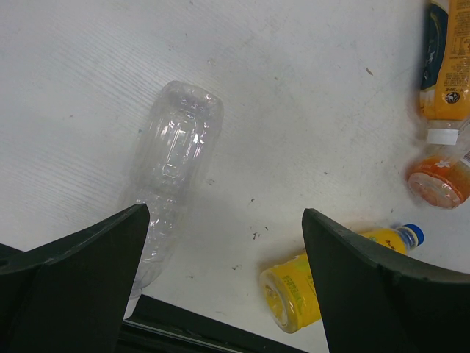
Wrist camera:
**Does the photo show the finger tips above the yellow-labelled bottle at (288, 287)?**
Yes.

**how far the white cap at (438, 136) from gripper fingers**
0.324 m.

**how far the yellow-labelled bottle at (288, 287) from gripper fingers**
0.170 m.

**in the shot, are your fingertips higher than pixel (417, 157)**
No.

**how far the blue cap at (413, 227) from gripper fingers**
0.330 m.

